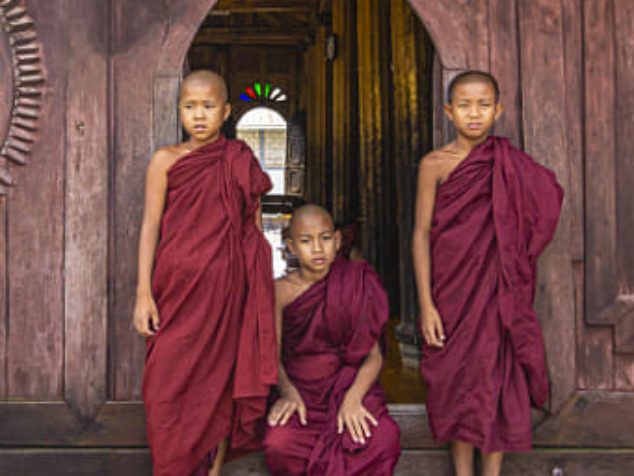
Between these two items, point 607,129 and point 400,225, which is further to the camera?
point 400,225

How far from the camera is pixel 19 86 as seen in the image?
2.49 m

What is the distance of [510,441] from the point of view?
2.47 meters

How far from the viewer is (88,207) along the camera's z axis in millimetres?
2554

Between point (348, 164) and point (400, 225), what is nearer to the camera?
point (400, 225)

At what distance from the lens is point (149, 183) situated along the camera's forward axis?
2.37m

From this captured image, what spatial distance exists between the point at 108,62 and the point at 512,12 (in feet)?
5.46

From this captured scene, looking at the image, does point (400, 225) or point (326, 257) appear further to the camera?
point (400, 225)

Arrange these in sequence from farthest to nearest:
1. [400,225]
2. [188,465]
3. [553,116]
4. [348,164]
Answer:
1. [348,164]
2. [400,225]
3. [553,116]
4. [188,465]

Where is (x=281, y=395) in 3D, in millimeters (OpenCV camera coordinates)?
(-137, 579, 2486)

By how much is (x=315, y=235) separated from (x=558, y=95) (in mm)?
1177

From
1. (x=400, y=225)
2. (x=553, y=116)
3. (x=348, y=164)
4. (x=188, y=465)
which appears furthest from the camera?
(x=348, y=164)

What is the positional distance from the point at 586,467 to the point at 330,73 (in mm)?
6858

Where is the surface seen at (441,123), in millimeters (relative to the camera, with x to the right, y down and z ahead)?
(515, -483, 2821)

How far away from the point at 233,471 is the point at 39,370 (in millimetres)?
864

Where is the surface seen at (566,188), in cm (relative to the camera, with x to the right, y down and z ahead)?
(99, -20, 279)

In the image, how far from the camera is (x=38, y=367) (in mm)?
2562

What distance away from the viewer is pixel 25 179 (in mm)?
2531

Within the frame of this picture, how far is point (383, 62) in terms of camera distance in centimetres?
617

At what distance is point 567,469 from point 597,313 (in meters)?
0.62

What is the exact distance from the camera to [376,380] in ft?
8.31

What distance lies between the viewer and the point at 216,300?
228 centimetres

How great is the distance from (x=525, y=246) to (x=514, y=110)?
0.62 meters
